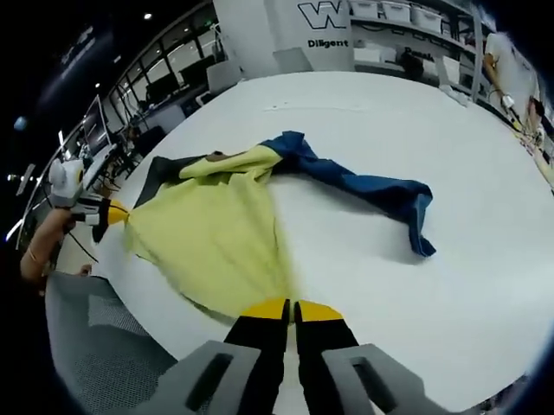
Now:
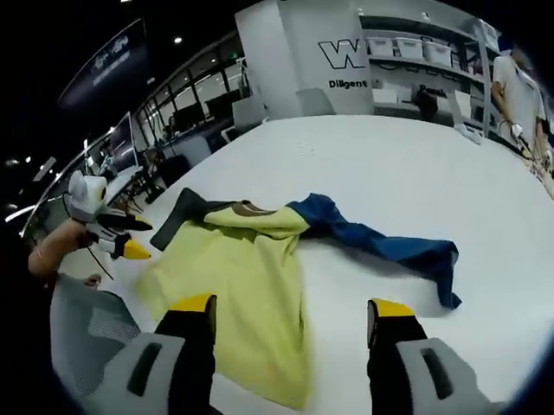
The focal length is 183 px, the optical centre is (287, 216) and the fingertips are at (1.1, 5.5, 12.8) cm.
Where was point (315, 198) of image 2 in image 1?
[287, 135]
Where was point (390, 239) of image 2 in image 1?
[361, 177]
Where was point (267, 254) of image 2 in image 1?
[241, 189]
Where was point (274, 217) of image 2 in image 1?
[247, 154]
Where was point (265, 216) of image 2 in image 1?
[238, 156]
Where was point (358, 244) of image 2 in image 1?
[329, 179]
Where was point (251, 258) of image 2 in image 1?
[226, 197]
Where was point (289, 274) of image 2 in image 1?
[263, 201]
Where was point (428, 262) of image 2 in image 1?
[399, 202]
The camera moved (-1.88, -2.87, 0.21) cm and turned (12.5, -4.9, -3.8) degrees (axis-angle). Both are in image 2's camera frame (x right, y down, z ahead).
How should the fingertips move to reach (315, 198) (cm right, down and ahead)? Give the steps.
Same point in image 1: (287, 135)
Lens distortion: too large to triangulate
Estimated depth ~ 25.7 cm
Right of the camera = (x - centre x) * depth / focal length = (315 - 287) * 25.7 / 183 = 3.9 cm
Down from the camera = (y - centre y) * depth / focal length = (198 - 216) * 25.7 / 183 = -2.5 cm
From the fingertips = (right, down, depth) - fingertips = (3.9, -2.5, 25.7) - (1.1, 5.5, 12.8) = (2.8, -8.0, 12.9) cm
Between the fingers? no
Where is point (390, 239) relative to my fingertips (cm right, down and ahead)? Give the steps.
Same point in image 1: (361, 177)
Lens distortion: too large to triangulate
Estimated depth ~ 20.2 cm
Right of the camera ~ 13.0 cm
Down from the camera ~ 2.9 cm
From the fingertips = (right, down, depth) - fingertips = (13.0, 2.9, 20.2) - (1.1, 5.5, 12.8) = (11.9, -2.6, 7.4) cm
Between the fingers? no
